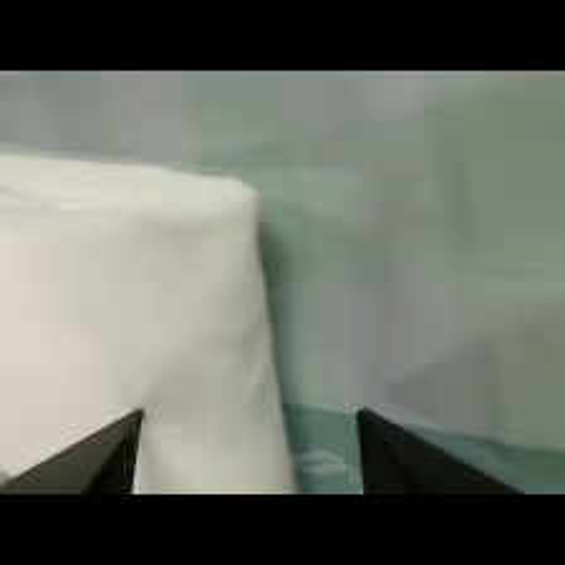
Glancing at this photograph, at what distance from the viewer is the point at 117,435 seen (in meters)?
0.17

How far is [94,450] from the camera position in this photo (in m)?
0.16

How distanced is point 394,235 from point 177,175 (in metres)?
0.08

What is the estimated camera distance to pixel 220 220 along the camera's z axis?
182mm

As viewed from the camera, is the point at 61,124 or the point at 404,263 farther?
the point at 61,124

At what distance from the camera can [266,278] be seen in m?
0.19

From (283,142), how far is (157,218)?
5.0 cm

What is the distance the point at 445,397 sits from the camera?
0.15 metres

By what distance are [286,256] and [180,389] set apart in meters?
0.06

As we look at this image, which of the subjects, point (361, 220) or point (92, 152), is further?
point (92, 152)

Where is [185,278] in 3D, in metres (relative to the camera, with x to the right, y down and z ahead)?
(-0.019, -0.011, 0.188)

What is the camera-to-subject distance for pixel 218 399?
7.46 inches

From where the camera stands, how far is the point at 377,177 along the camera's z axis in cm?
14.9

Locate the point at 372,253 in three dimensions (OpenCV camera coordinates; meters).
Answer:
(0.034, -0.016, 0.157)

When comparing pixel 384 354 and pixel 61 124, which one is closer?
pixel 384 354

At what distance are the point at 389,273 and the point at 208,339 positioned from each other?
6.3cm

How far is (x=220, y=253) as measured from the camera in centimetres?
18.3

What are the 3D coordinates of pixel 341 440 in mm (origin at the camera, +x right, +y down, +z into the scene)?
(31, 41, 186)

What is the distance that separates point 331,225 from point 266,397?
0.06 meters

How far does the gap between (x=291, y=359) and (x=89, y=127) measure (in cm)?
12.4

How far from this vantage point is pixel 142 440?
0.20 meters
